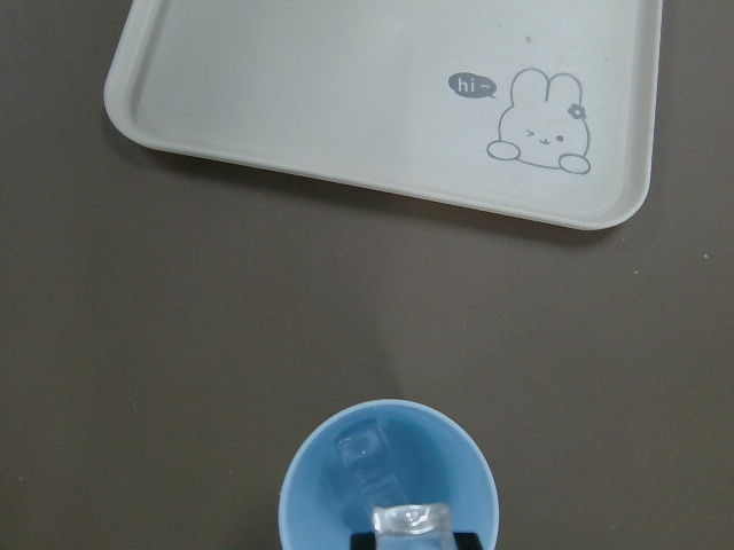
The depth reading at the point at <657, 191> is 30.4 centimeters.
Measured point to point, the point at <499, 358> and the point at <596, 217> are 9.8 centimeters apart.
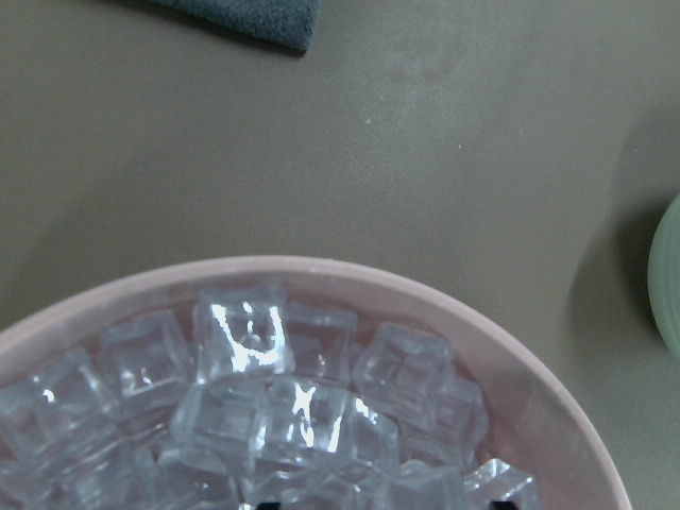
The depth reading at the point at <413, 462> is 16.5 centimeters.
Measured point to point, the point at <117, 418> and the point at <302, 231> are 10.4 centimeters apart.
